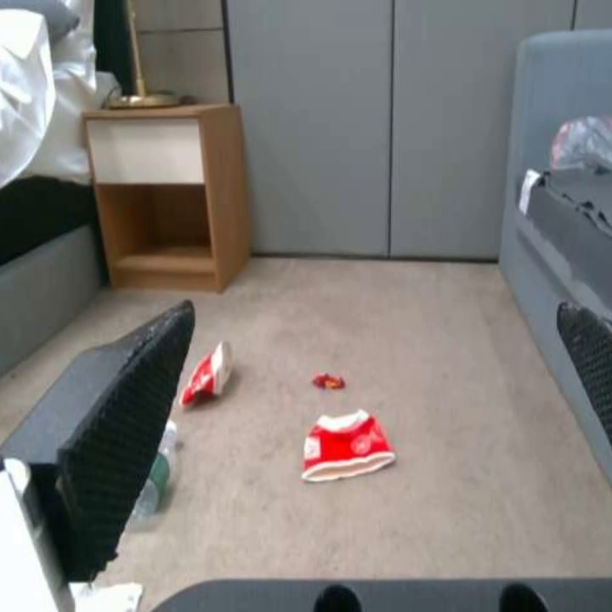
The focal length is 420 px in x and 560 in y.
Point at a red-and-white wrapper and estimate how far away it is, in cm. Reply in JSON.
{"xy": [208, 373], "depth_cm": 90.4}
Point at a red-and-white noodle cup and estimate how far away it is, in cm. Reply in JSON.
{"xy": [347, 443], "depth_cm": 75.4}
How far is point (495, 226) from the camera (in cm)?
155.5
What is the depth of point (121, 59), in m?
1.45
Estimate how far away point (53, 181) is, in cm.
115.4
